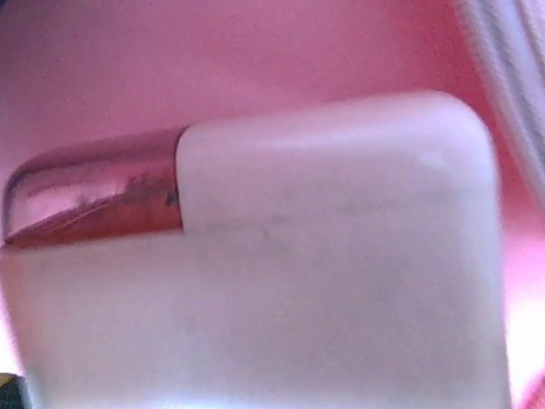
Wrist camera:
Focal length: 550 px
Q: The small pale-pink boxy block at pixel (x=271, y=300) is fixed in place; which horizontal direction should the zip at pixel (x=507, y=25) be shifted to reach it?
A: Left.
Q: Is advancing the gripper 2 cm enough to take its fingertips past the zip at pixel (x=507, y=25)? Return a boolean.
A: False
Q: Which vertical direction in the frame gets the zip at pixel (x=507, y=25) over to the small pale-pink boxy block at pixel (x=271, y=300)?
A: Down.
